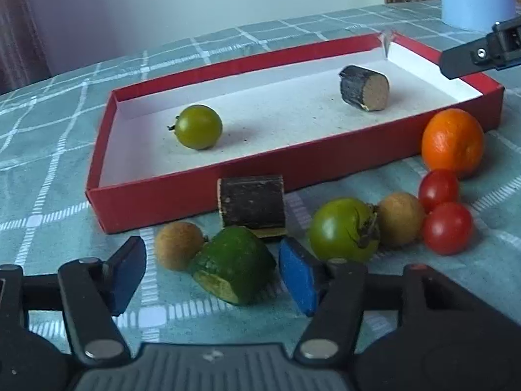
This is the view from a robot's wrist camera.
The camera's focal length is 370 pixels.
[request] Scanning upward from the bottom edge of the image, which of the green tomato near [198, 127] or the green fruit chunk do you hit first?
[reply] The green fruit chunk.
[request] Someone ordered these by distance from the lens, farthest first: the green tomato near [198, 127], then the green fruit chunk. Is that wrong or correct?
[reply] Correct.
